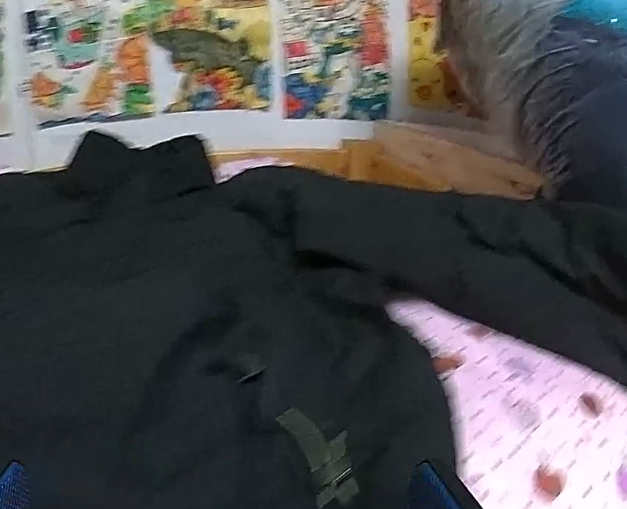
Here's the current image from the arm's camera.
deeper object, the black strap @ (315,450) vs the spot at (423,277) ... spot at (423,277)
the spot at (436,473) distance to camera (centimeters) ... 10.0
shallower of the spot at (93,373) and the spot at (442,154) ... spot at (93,373)
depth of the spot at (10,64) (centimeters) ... 76.4
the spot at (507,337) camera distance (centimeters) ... 29.7
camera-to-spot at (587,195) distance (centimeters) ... 37.0
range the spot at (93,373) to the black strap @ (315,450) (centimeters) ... 9.3
